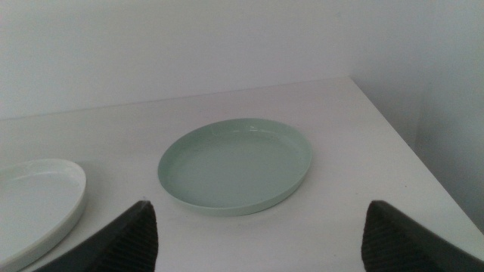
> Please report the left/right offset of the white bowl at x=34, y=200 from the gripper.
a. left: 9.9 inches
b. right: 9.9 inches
a. left: 9.9 inches
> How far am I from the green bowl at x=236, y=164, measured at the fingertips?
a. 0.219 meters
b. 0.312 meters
b. 0.312 meters
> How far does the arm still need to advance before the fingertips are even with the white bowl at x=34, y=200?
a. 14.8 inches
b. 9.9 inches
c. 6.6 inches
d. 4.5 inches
b. 9.9 inches
